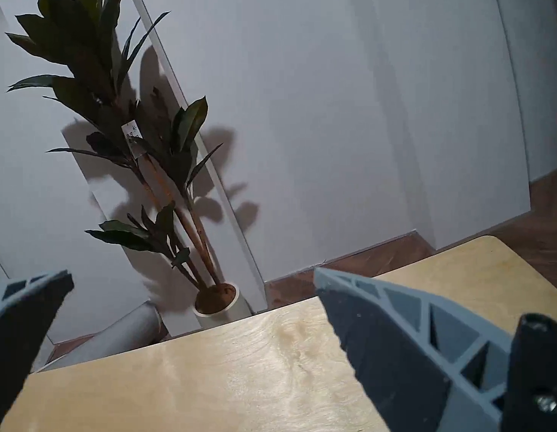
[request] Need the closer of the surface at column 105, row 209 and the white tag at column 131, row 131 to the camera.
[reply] the white tag at column 131, row 131
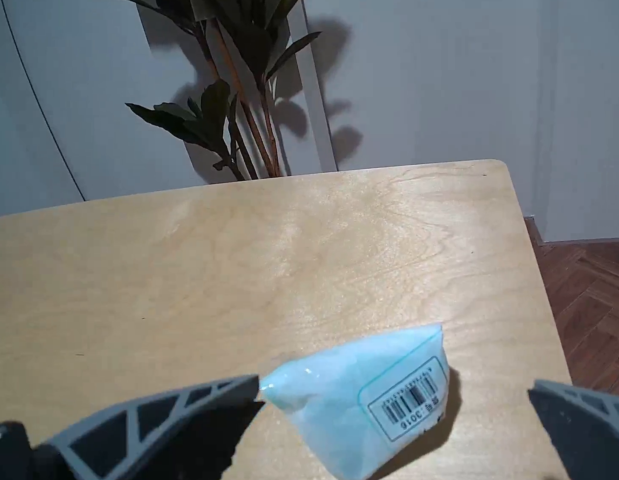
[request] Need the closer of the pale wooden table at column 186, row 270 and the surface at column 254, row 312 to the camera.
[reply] the surface at column 254, row 312
